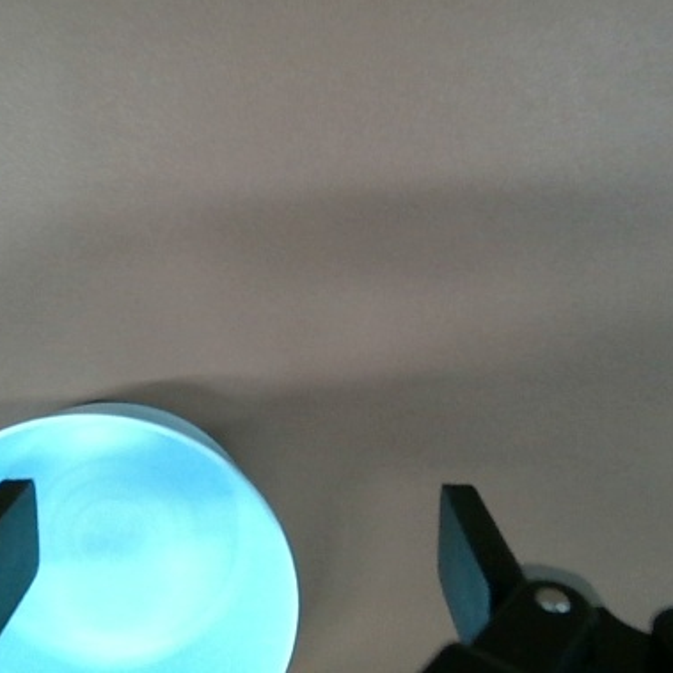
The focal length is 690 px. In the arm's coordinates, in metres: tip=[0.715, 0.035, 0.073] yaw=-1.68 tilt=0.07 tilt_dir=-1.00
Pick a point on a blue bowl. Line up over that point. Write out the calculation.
Blue bowl: pixel (166, 576)
Going straight down, the gripper lands at: (245, 406)
Offset right in the picture ≈ -0.029 m
Offset up in the picture ≈ -0.057 m
Picture right, in the arm's axes = (cos(yaw), sin(yaw)) = (cos(-1.68), sin(-1.68)) = (-0.109, -0.994)
Picture up, in the arm's axes = (-sin(yaw), cos(yaw)) = (0.994, -0.109)
Move = offset right * picture right + offset up * picture up = -0.029 * (-0.109, -0.994) + (-0.057) * (0.994, -0.109) = (-0.053, 0.035) m
New position = tip + move = (0.715, 0.035) + (-0.053, 0.035) = (0.662, 0.070) m
Distance to move = sqrt((-0.053)^2 + 0.035^2) = 0.064 m
Lined up before moving (within 0.02 m)? 0.064 >= 0.02, so no
